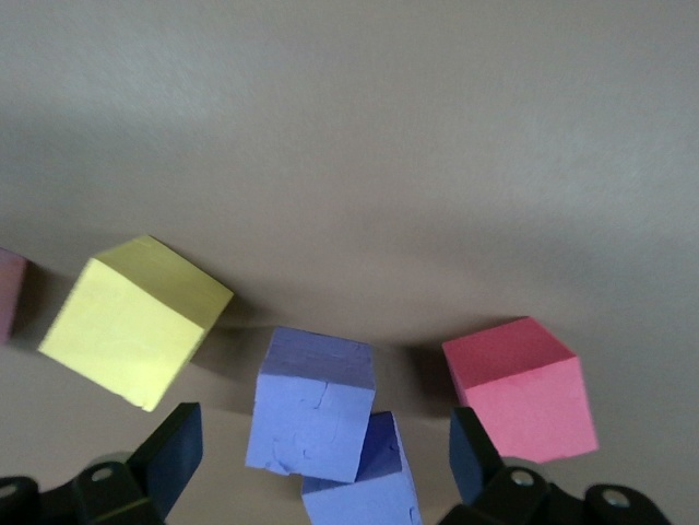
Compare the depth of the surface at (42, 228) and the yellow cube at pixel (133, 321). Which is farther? the surface at (42, 228)
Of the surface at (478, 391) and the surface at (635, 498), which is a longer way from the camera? the surface at (478, 391)
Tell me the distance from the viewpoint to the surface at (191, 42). about 23.1 centimetres
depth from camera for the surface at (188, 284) about 23.8 centimetres
